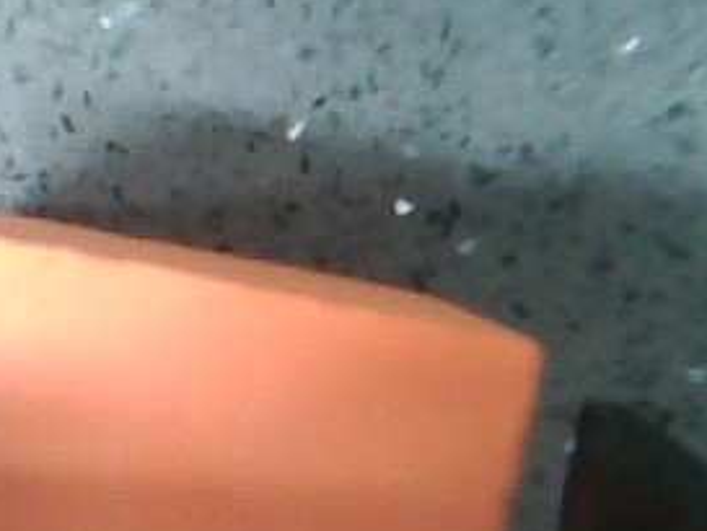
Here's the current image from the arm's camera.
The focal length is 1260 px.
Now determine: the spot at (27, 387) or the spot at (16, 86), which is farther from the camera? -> the spot at (16, 86)
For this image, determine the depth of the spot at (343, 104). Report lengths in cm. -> 17.3 centimetres
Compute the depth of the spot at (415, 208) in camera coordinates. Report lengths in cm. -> 17.4 centimetres
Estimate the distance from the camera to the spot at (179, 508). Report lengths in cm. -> 10.6 centimetres
